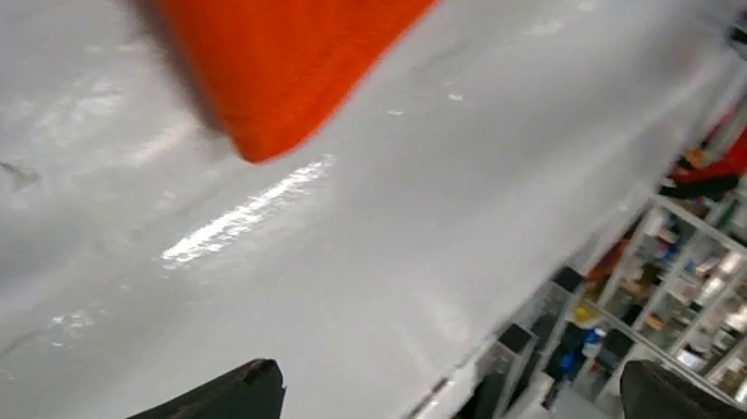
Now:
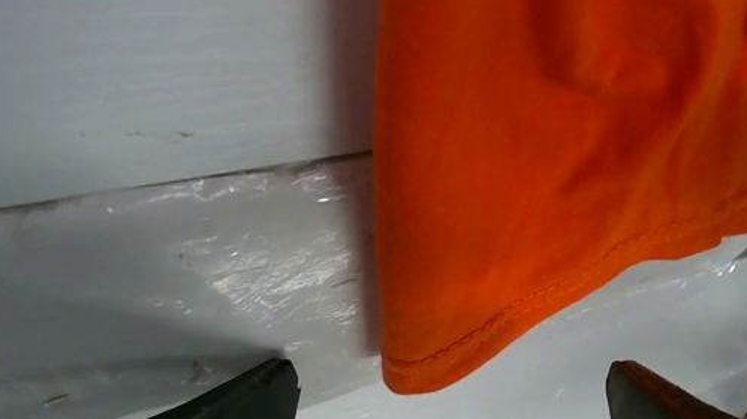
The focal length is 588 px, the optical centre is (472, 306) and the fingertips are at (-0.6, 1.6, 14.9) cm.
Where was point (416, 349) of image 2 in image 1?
[250, 98]
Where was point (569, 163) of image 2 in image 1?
out of view
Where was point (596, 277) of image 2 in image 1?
out of view
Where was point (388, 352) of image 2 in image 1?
[228, 115]
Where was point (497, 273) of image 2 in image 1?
out of view
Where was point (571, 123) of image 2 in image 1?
out of view
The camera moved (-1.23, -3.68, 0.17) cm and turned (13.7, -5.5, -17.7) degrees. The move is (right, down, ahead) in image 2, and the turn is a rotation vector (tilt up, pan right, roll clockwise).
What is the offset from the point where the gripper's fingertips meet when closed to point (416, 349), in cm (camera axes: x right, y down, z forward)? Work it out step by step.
In image 1: (250, 98)
Lens distortion: small
With the camera's turn undone = (250, 98) rotated by (-13.7, 5.5, 17.7) degrees = (369, 204)
Parallax in y = 204 − 349 = -145 px
Pixels from centre = 204 − 306 = -102 px
Depth = (focal length × move down − pixels from centre × move ahead) / parallax = (588 × (-3.68) − (-102) × 0.17) / (-145) = (-2163.84 − (-17.34)) / (-145) = -2146.5 / (-145) = 14.8 cm
Right of the camera = (x − centre x) × depth / focal length = (416 − 472) × 14.8 / 588 = -1.4 cm
Down from the camera = (y − centre y) × depth / focal length = (349 − 306) × 14.8 / 588 = 1.1 cm
From the fingertips = (right, down, depth) − fingertips = (-1.4, 1.1, 14.8) − (-0.6, 1.6, 14.9) = (-0.8, -0.5, -0.1) cm
Would closing now pinch that exact spot? yes
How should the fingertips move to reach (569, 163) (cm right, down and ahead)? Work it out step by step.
In image 1: out of view, so can't triangulate
Depth ≈ 14.0 cm
Right of the camera = (x − centre x) × depth / focal length = (569 − 472) × 14.0 / 588 = 2.3 cm
Down from the camera = (y − centre y) × depth / focal length = (163 − 306) × 14.0 / 588 = -3.4 cm
From the fingertips = (right, down, depth) − fingertips = (2.3, -3.4, 14.0) − (-0.6, 1.6, 14.9) = (2.9, -5.0, -0.9) cm
Would closing now pinch that exact spot? no
